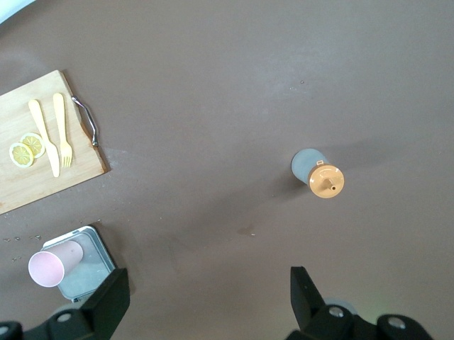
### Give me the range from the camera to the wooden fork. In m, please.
0.608 metres

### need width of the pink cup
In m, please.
0.069 metres

